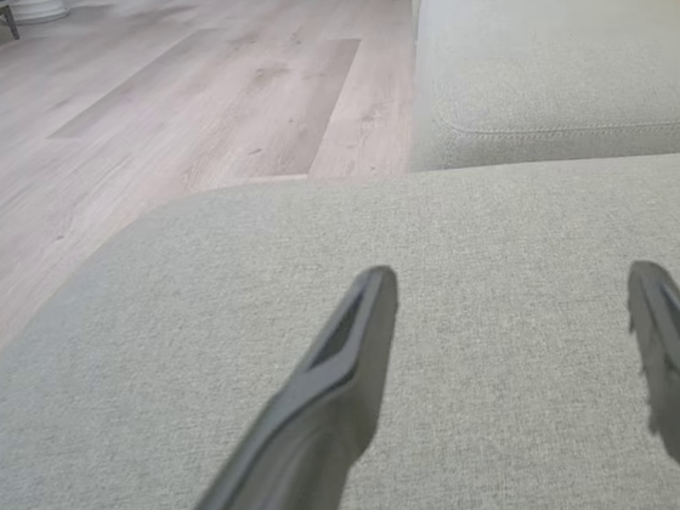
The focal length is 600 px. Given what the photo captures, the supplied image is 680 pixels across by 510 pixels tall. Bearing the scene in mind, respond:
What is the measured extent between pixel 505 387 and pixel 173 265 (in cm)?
24.3

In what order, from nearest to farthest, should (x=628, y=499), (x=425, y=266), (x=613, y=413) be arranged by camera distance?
(x=628, y=499)
(x=613, y=413)
(x=425, y=266)

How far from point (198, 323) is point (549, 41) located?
2.101 ft

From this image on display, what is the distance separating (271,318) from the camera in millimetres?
344

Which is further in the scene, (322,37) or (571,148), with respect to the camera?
(322,37)

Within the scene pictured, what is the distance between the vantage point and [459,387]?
269mm

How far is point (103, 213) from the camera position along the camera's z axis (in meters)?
1.351

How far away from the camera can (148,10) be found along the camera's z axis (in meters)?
3.251

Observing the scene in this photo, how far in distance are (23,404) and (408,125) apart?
4.371 ft

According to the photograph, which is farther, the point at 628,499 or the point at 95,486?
the point at 95,486

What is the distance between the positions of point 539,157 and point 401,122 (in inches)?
39.38

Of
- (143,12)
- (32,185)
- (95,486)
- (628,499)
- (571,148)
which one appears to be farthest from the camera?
(143,12)

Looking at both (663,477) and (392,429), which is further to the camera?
(392,429)

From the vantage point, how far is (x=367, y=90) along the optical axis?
6.034 ft

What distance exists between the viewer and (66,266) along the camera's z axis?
118.5 centimetres

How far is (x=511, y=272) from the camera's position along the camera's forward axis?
32.9 cm

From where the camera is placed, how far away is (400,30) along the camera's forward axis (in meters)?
2.426

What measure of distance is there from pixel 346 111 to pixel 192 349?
1.424 metres

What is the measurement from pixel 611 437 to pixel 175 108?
180.6 cm

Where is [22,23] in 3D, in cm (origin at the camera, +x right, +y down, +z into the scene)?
(-144.1, -108.4, 316.5)

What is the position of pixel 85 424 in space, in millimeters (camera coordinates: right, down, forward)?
(-112, 77, 313)

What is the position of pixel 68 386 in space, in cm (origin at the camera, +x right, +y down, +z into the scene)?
(-13.0, 6.5, 34.1)

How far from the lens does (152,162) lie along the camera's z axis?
154.0 cm
